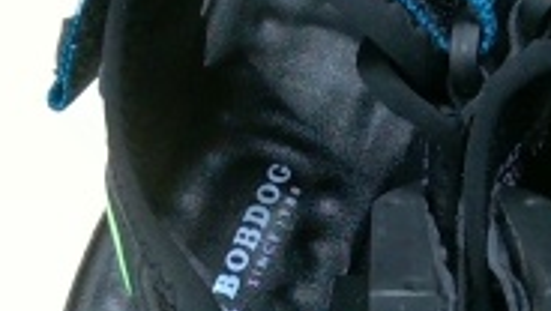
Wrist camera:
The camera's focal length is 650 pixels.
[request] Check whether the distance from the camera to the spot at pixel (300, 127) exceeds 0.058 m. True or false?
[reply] True
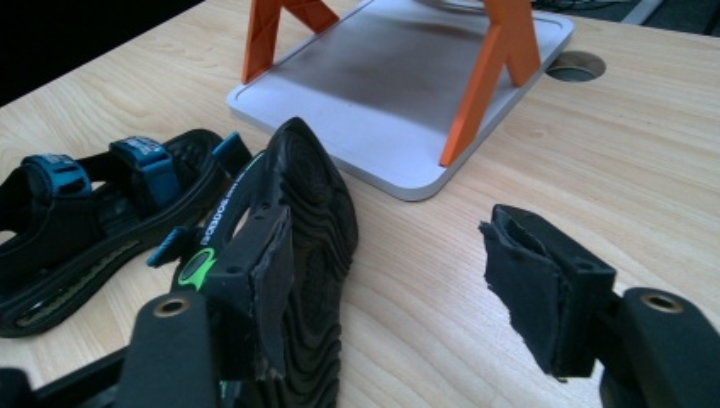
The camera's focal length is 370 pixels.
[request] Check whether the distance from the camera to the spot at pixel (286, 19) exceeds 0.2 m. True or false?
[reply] True
